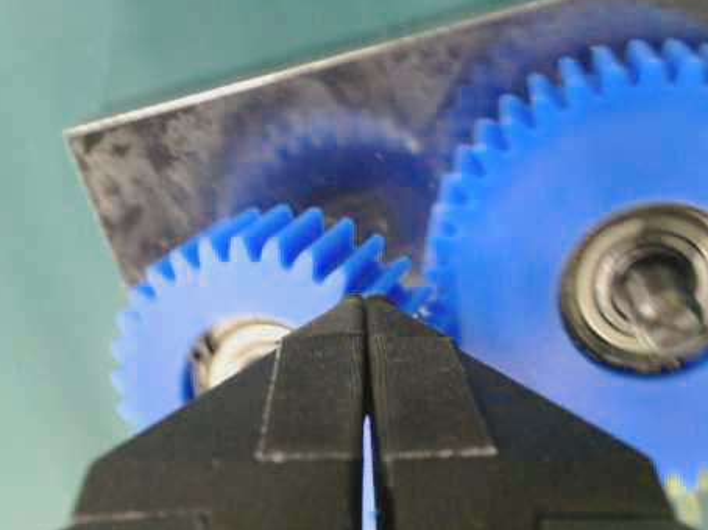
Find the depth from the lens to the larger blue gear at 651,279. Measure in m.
0.172 m.
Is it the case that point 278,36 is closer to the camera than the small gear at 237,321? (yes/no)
No.
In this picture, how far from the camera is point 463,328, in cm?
18.4 cm.
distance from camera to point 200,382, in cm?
18.9 cm.
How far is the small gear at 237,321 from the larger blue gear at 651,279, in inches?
2.8 in.
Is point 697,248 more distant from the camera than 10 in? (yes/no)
No.
